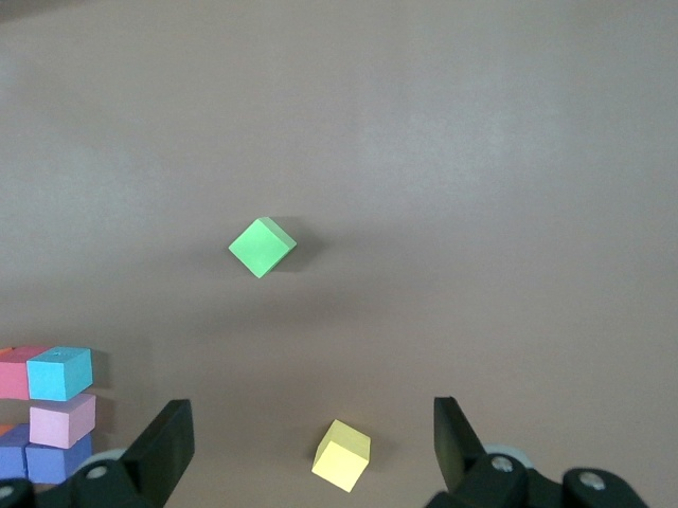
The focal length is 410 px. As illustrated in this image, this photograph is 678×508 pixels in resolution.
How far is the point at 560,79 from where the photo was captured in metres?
0.54

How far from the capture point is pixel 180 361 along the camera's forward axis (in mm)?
649

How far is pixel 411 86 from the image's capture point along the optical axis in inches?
21.90

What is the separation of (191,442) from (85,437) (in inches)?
26.51

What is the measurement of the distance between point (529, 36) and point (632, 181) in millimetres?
240

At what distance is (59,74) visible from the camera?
1.962 ft

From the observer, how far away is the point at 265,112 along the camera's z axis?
579 mm

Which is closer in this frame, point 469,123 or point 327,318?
point 469,123

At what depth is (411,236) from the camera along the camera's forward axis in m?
0.59

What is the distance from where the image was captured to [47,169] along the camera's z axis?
2.040ft

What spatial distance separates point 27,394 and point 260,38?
0.62m

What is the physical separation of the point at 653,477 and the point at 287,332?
58.9 cm

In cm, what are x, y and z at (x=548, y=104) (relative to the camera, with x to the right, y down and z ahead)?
(27.6, -20.3, 54.4)

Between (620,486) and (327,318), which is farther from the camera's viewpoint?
(327,318)

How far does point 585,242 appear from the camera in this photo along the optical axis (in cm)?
56.7

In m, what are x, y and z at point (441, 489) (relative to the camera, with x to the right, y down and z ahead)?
(0.157, 0.370, 0.642)

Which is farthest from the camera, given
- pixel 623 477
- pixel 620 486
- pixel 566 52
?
pixel 623 477

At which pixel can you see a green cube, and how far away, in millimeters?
[262,247], 542 millimeters
